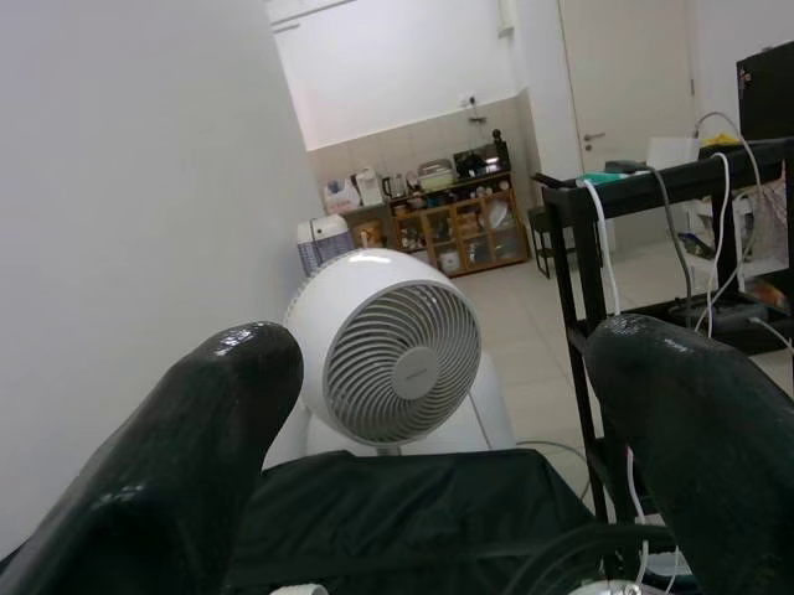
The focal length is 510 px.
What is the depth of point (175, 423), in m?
0.065
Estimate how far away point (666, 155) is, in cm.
89.5
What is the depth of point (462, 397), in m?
0.737
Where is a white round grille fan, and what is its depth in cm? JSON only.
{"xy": [387, 334], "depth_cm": 64.5}
